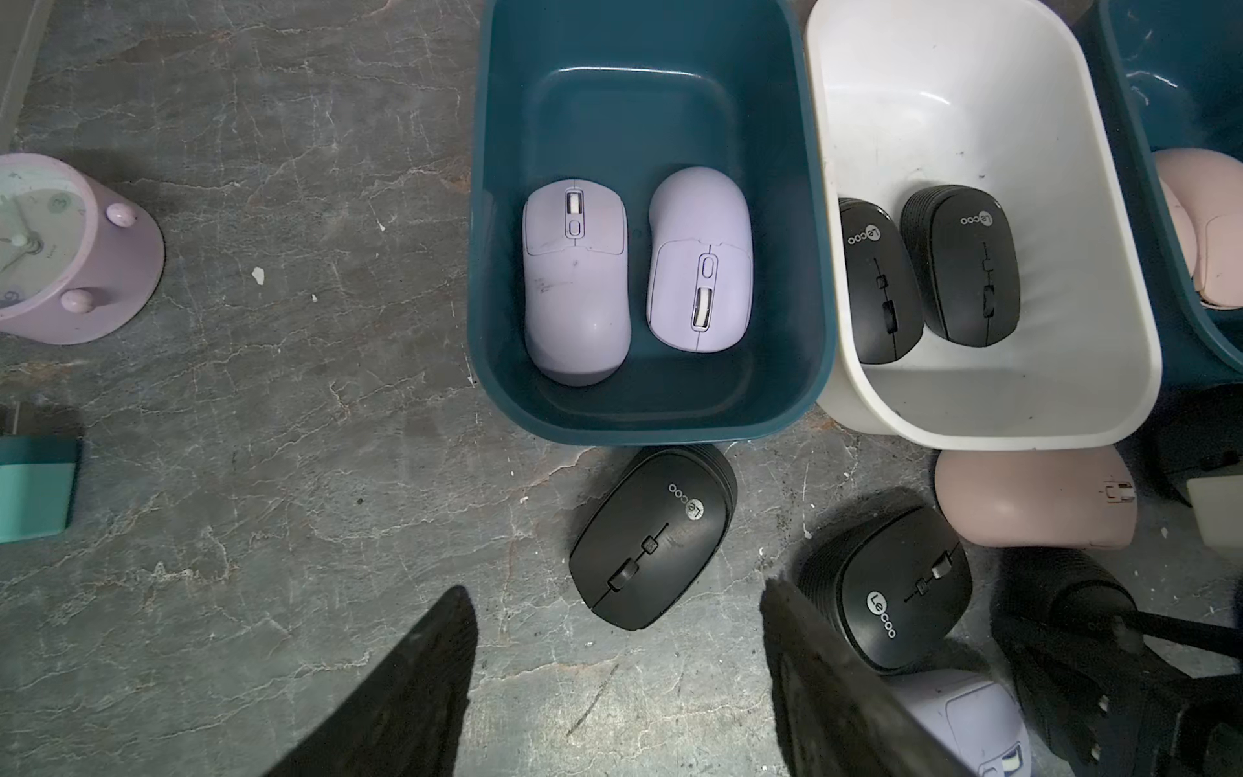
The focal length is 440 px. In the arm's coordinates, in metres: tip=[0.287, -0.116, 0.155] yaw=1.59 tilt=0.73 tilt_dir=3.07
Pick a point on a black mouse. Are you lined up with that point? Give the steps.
Black mouse: at (649, 540)
Going straight down, the gripper lands at: (600, 550)
Gap right in the image: about 0.023 m
Gap up in the image: about 0.005 m
Image right, in the arm's axes = (cos(yaw), sin(yaw)) = (cos(1.59), sin(1.59)) = (-0.019, 1.000)
Image up, in the arm's axes = (-sin(yaw), cos(yaw)) = (-1.000, -0.019)
Move = gap right * image right + gap up * image up = 0.023 * (-0.019, 1.000) + 0.005 * (-1.000, -0.019) = (-0.005, 0.023) m
Goal = tip + move = (0.287, -0.116) + (-0.005, 0.023) = (0.282, -0.093) m
Length of the move = sqrt((-0.005)^2 + 0.023^2) = 0.024 m
Lined up (within 0.02 m)? 0.024 >= 0.02, so no
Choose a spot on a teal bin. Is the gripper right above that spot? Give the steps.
Teal bin: at (623, 92)
Going straight down, the gripper lands at: (600, 550)
Gap right in the image: about 0.013 m
Gap up in the image: about 0.263 m
Image right, in the arm's axes = (cos(yaw), sin(yaw)) = (cos(1.59), sin(1.59)) = (-0.019, 1.000)
Image up, in the arm's axes = (-sin(yaw), cos(yaw)) = (-1.000, -0.019)
Move = gap right * image right + gap up * image up = 0.013 * (-0.019, 1.000) + 0.263 * (-1.000, -0.019) = (-0.263, 0.008) m
Goal = tip + move = (0.287, -0.116) + (-0.263, 0.008) = (0.024, -0.108) m
Length of the move = sqrt((-0.263)^2 + 0.008^2) = 0.263 m
Lined up (within 0.02 m)? 0.263 >= 0.02, so no
